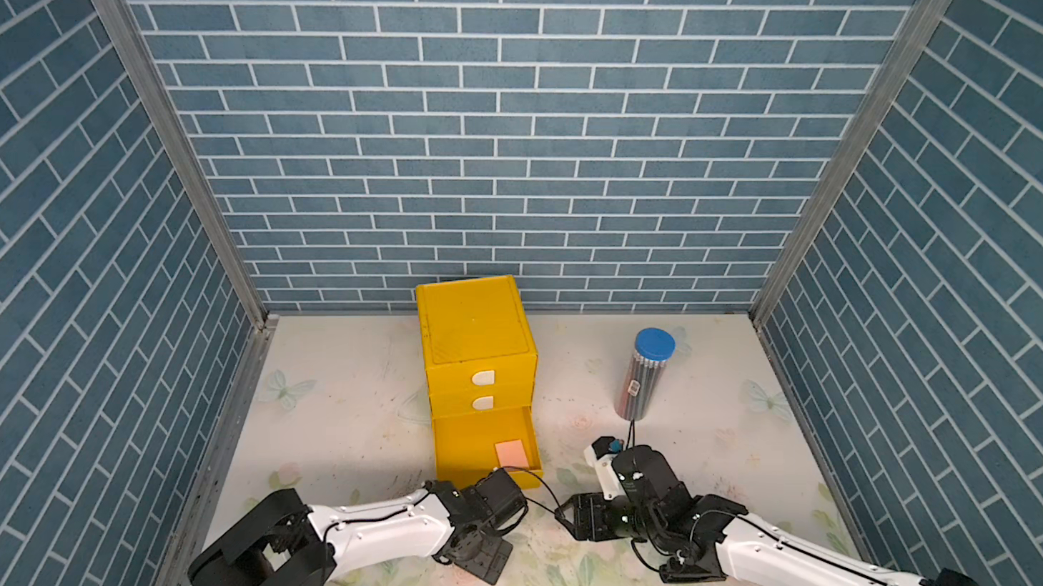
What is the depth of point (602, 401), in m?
1.089
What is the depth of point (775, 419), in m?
1.080
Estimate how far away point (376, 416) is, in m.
1.058
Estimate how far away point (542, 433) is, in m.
1.033
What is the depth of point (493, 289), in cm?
97.0
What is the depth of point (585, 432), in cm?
103.7
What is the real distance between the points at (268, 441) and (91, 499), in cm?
33.8
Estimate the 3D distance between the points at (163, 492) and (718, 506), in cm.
88.2
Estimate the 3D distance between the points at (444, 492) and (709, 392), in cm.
69.6
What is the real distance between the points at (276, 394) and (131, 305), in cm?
32.6
